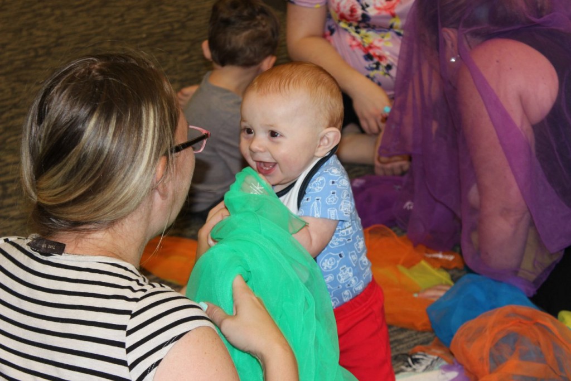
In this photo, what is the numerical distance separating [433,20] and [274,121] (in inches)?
30.3

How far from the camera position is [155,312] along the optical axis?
32.9 inches

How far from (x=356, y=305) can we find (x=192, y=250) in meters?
0.84

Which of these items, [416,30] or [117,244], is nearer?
[117,244]

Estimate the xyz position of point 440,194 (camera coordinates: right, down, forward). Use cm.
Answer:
(47, 1, 193)

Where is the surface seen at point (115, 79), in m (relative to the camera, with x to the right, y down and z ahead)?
(-0.25, -0.16, 0.93)

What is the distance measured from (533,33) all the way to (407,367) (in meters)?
0.91

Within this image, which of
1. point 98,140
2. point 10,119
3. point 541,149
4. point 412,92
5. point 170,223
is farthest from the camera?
point 10,119

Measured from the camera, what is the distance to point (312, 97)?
4.04ft

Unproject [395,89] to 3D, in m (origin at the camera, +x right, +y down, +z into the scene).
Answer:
(0.33, -0.30, 1.93)

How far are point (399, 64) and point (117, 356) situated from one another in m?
1.35

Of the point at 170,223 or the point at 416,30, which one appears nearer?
the point at 170,223

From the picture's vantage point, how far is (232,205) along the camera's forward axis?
3.90ft

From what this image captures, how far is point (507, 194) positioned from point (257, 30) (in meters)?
1.01

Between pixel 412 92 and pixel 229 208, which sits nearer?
pixel 229 208

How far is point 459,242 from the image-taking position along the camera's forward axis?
2098mm

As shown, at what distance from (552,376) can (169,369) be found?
102 centimetres

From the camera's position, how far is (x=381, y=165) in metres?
2.38

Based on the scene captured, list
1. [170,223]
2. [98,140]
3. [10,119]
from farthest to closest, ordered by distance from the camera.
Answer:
[10,119] > [170,223] > [98,140]

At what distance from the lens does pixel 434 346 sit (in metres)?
1.74

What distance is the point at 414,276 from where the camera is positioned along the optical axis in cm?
195

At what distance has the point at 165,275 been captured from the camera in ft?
6.57

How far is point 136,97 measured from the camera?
36.4 inches
